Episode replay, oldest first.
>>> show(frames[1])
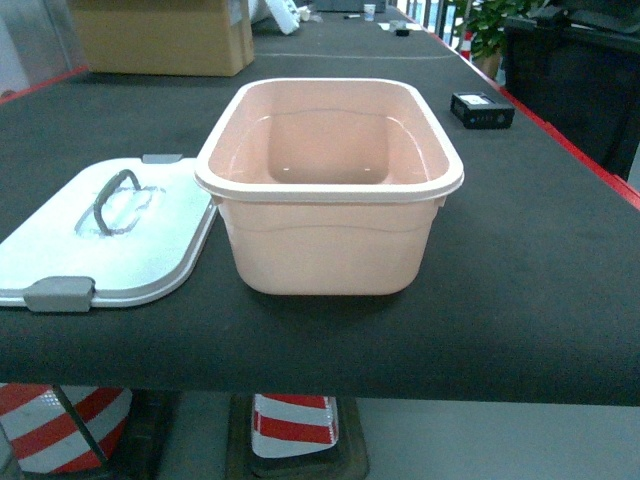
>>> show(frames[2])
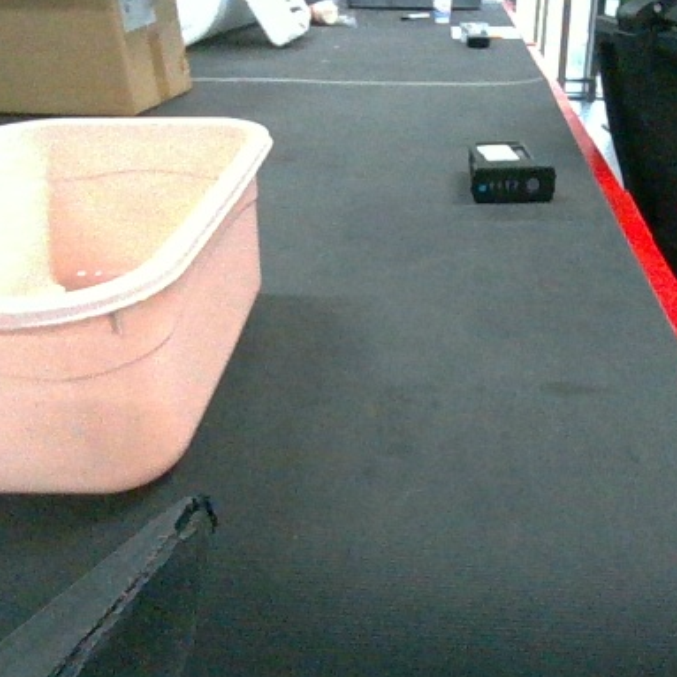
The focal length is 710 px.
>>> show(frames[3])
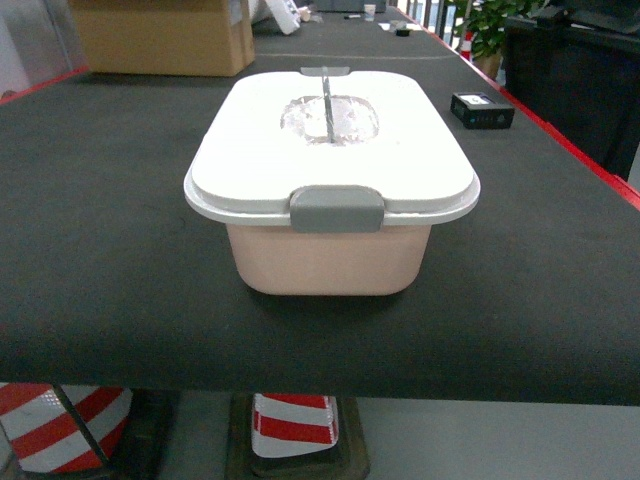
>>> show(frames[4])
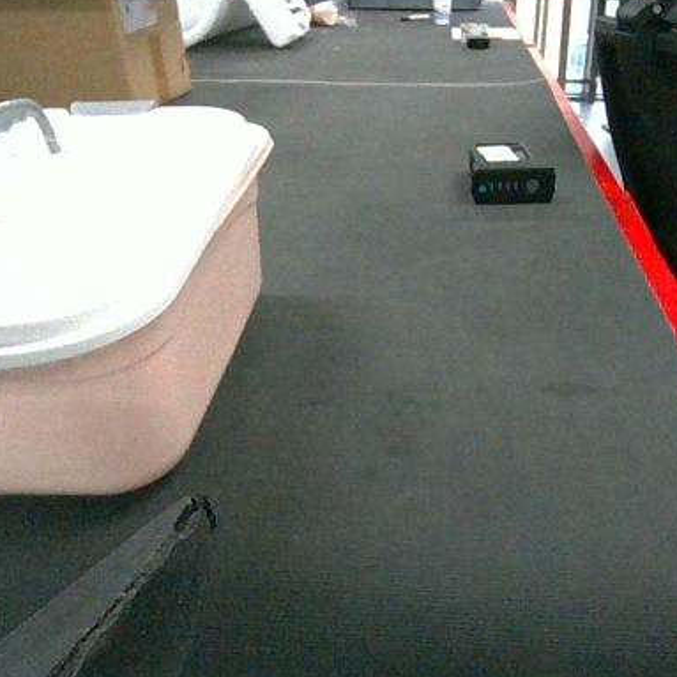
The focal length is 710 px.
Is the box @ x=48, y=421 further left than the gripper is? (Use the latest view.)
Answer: Yes
